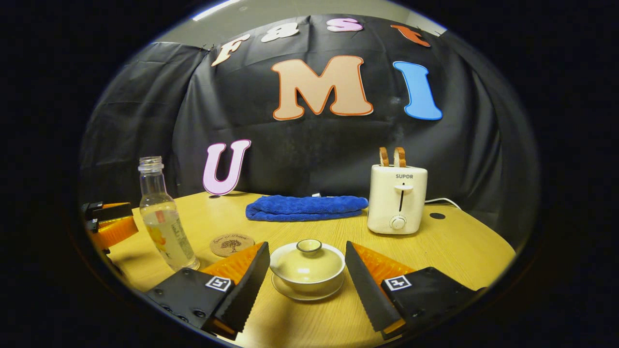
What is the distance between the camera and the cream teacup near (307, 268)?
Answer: Around 13.8 cm.
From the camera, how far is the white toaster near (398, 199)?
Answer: Around 28.6 cm.
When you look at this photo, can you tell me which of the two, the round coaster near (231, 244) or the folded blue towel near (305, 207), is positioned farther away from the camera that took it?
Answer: The folded blue towel.
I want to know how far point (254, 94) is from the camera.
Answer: Around 60.4 cm.
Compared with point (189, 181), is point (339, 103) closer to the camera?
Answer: Yes.
